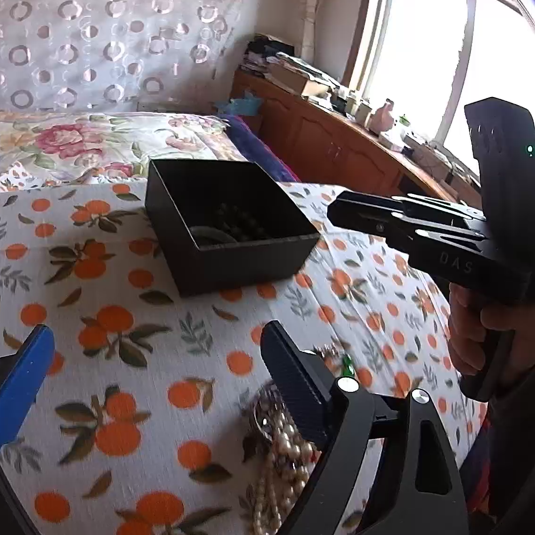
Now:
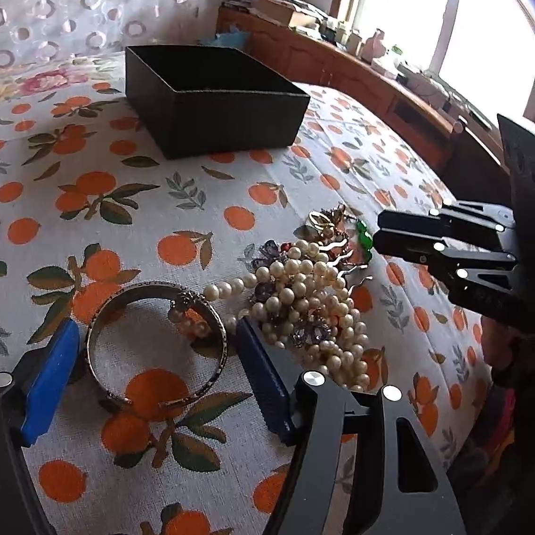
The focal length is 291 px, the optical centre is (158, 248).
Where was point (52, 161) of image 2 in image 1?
[74, 286]
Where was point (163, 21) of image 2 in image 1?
[181, 81]
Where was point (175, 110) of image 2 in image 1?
[195, 263]
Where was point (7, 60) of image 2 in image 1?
[26, 101]
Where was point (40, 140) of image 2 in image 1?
[61, 254]
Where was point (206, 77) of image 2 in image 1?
[223, 191]
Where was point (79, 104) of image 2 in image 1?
[99, 212]
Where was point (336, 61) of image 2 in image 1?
[344, 134]
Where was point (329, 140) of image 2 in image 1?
[332, 260]
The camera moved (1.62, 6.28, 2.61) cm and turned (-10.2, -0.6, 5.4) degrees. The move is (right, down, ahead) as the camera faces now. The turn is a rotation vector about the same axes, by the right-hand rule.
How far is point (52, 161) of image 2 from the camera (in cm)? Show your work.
Match in image 1: (74, 286)
Lens distortion: too large to triangulate
Estimated depth ~ 20.5 cm
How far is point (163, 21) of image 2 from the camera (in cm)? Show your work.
Match in image 1: (181, 81)
Lens distortion: too large to triangulate
Estimated depth ~ 161.0 cm
